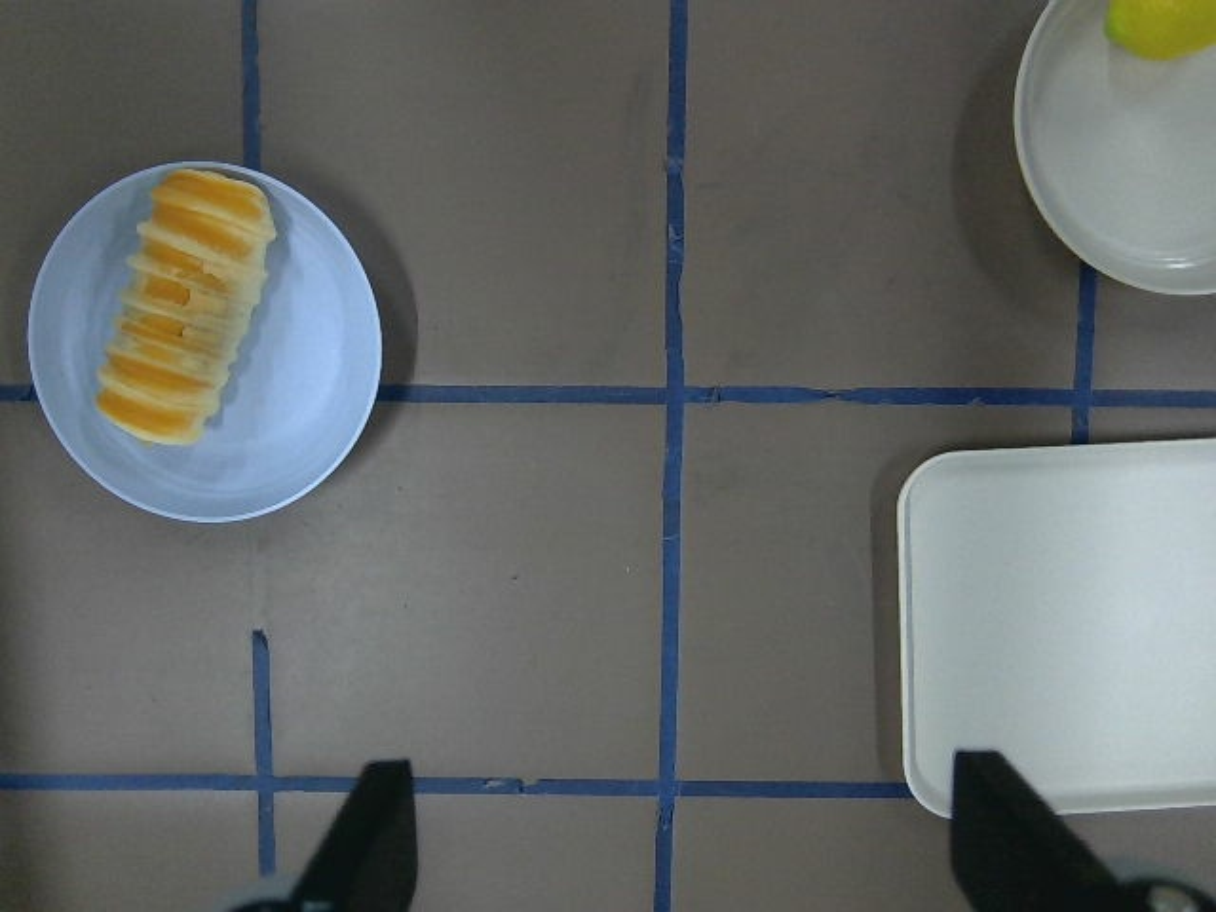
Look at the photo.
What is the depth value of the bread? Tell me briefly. About 472 mm.
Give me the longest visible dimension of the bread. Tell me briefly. close to 150 mm
